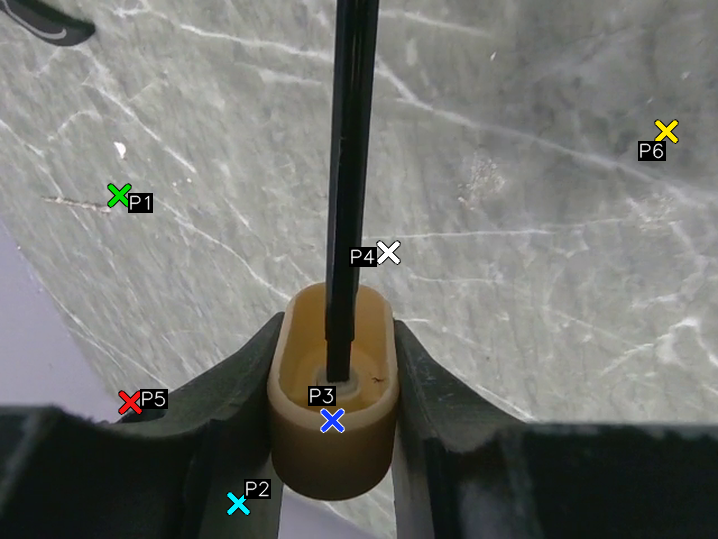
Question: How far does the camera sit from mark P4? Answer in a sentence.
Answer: The depth of mark P4 is 23.2 centimetres.

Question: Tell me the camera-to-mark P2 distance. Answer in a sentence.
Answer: In this image, the depth of mark P2 is roughly 6.8 centimetres.

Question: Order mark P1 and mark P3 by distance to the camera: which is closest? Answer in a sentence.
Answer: Checking mark P1 against mark P3, the one with less depth is mark P3.

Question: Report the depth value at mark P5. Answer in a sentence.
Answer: The camera sees mark P5 at a depth of 57.1 centimetres.

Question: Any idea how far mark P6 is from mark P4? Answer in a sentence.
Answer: In the real scene, mark P6 and mark P4 are separated by 12.3 centimetres, point to point.

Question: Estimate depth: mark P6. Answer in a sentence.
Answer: Measured from the camera, mark P6 is 14.6 centimetres away.

